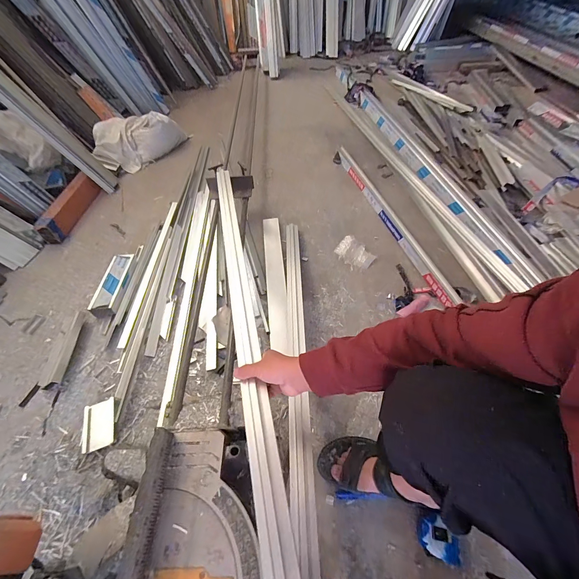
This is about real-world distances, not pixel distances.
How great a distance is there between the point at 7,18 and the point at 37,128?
27.54 inches

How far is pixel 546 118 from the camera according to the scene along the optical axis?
1.613 m

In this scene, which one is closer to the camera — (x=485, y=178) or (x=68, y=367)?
(x=68, y=367)

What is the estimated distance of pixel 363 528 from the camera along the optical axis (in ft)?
1.932

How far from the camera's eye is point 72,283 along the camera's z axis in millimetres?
1032

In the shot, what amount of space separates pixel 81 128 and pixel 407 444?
190.6 cm

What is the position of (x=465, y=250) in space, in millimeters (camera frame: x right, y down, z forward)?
(595, -131, 983)

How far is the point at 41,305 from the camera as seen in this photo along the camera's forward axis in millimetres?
973

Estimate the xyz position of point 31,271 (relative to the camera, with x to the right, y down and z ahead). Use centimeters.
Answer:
(-94.4, -6.6, 106.4)

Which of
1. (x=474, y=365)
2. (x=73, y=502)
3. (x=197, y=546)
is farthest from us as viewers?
(x=73, y=502)

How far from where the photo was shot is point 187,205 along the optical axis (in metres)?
1.261

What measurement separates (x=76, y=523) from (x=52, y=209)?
3.629ft

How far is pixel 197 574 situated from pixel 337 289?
73.4 centimetres

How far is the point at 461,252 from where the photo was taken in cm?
98.5

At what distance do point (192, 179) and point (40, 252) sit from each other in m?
0.691

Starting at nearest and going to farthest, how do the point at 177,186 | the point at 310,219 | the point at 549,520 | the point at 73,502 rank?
the point at 549,520, the point at 73,502, the point at 310,219, the point at 177,186

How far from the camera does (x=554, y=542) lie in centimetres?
26.0

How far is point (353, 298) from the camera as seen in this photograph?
3.040 feet

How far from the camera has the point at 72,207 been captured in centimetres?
122.0

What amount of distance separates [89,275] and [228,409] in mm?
790

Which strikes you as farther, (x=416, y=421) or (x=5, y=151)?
(x=5, y=151)

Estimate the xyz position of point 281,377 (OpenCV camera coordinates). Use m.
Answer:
(-0.013, 0.147, 0.484)
